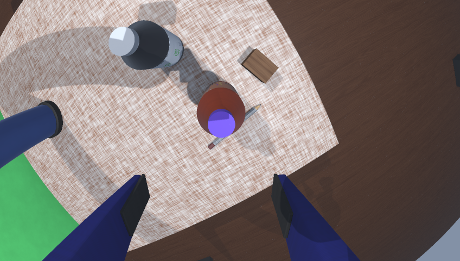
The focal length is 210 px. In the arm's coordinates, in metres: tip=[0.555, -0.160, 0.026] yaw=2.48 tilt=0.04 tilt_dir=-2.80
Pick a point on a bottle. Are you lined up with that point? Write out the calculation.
Bottle: at (221, 117)
Where the gripper would land: (213, 128)
Error right in the picture ≈ 0.009 m
Error up in the picture ≈ 0.012 m
Picture right, in the arm's axes = (cos(yaw), sin(yaw)) = (cos(2.48), sin(2.48)) = (-0.789, 0.614)
Picture up, in the arm's axes = (-sin(yaw), cos(yaw)) = (-0.614, -0.789)
Move = error right × picture right + error up × picture up = 0.009 × (-0.789, 0.614) + 0.012 × (-0.614, -0.789) = (-0.014, -0.004) m
Goal = tip + move = (0.555, -0.160) + (-0.014, -0.004) = (0.541, -0.164) m
Distance to move = √((-0.014)² + (-0.004)²) = 0.015 m
Lined up (within 0.02 m)? 0.015 < 0.02, so yes
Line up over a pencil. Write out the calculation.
Pencil: at (247, 117)
Where the gripper would land: (213, 128)
Error right in the picture ≈ 0.059 m
Error up in the picture ≈ -0.033 m (measured parallel to the ground, though from here the point appears above the landing spot)
Picture right, in the arm's axes = (cos(yaw), sin(yaw)) = (cos(2.48), sin(2.48)) = (-0.789, 0.614)
Picture up, in the arm's axes = (-sin(yaw), cos(yaw)) = (-0.614, -0.789)
Move = error right × picture right + error up × picture up = 0.059 × (-0.789, 0.614) + (-0.033) × (-0.614, -0.789) = (-0.026, 0.062) m
Goal = tip + move = (0.555, -0.160) + (-0.026, 0.062) = (0.529, -0.098) m
Distance to move = √((-0.026)² + 0.062²) = 0.067 m
Already lined up (within 0.02 m)? 0.067 ≥ 0.02, so no
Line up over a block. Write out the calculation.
Block: at (259, 66)
Where the gripper would land: (213, 128)
Error right in the picture ≈ 0.075 m
Error up in the picture ≈ 0.065 m
Picture right, in the arm's axes = (cos(yaw), sin(yaw)) = (cos(2.48), sin(2.48)) = (-0.789, 0.614)
Picture up, in the arm's axes = (-sin(yaw), cos(yaw)) = (-0.614, -0.789)
Move = error right × picture right + error up × picture up = 0.075 × (-0.789, 0.614) + 0.065 × (-0.614, -0.789) = (-0.099, -0.005) m
Goal = tip + move = (0.555, -0.160) + (-0.099, -0.005) = (0.456, -0.165) m
Distance to move = √((-0.099)² + (-0.005)²) = 0.099 m
Already lined up (within 0.02 m)? 0.099 ≥ 0.02, so no
